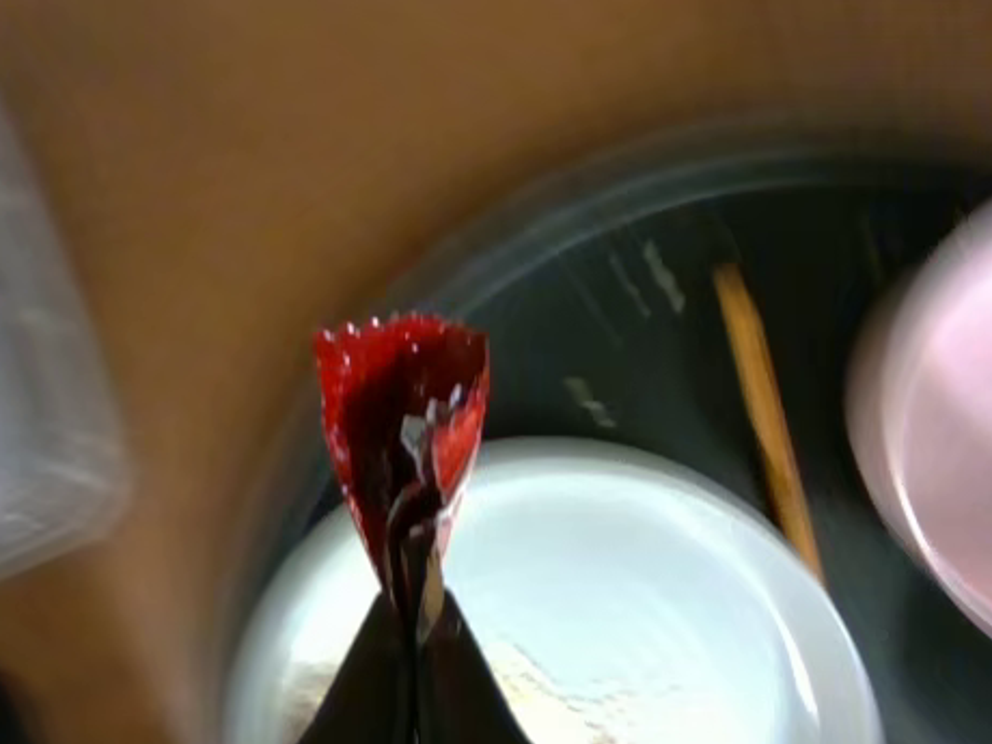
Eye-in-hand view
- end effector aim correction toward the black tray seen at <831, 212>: Right: 122 mm / up: 25 mm.
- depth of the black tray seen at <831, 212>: 206 mm.
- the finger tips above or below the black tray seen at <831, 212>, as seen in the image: Below.
